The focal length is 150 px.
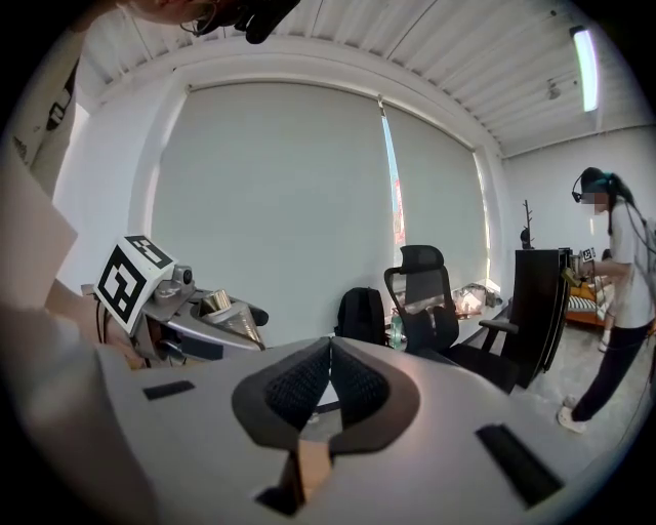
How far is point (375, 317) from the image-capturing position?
3.158 ft

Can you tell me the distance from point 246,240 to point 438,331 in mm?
1340

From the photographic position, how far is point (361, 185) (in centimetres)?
109.6

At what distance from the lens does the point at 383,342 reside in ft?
3.32

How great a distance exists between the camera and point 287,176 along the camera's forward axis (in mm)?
945

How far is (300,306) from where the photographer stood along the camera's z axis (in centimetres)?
101.8

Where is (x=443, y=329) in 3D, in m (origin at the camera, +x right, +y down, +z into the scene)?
(0.739, 0.439, 0.826)

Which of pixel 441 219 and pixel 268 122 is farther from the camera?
pixel 441 219

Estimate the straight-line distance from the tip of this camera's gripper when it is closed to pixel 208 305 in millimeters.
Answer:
147

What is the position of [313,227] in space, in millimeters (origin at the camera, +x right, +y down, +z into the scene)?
(-108, -232, 1014)

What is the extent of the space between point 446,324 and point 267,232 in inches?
51.66

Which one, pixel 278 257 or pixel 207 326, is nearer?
pixel 207 326

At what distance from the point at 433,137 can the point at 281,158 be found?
1.76 meters

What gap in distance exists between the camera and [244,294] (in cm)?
90.9

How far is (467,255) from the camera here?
151.6cm

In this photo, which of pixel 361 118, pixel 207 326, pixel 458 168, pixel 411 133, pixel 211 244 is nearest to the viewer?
pixel 207 326

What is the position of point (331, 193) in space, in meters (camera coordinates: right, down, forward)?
(0.016, -0.482, 1.035)

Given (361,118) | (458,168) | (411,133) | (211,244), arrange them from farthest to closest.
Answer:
(458,168), (411,133), (361,118), (211,244)

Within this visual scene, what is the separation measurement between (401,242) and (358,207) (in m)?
0.46

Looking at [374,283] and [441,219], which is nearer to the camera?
[374,283]

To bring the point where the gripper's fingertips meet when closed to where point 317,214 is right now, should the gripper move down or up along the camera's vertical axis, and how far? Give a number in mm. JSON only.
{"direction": "up", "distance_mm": 371}

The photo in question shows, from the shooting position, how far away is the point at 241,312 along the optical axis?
158 millimetres

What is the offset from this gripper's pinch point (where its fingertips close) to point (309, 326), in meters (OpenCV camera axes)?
(-0.136, 0.403, 0.934)

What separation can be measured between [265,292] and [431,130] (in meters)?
2.42

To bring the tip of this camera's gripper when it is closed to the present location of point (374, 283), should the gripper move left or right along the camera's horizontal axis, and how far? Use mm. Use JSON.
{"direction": "right", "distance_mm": 359}

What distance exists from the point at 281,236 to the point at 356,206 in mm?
574

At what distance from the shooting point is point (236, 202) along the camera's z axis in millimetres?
864
